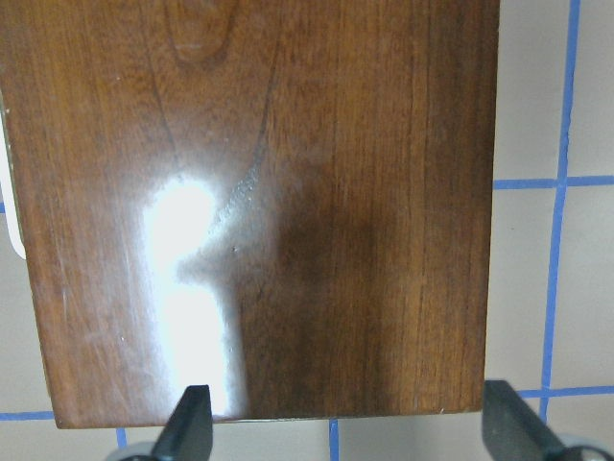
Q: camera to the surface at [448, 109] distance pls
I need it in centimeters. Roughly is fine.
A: 23 centimetres
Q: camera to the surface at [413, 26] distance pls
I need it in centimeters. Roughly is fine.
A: 23 centimetres
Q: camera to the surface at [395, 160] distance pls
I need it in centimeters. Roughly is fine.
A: 24 centimetres
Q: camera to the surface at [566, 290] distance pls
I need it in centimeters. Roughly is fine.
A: 48 centimetres
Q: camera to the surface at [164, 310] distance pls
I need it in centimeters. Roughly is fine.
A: 25 centimetres
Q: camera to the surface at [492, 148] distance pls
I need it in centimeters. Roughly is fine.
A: 24 centimetres
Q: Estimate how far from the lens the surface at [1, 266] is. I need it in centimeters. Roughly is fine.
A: 46 centimetres
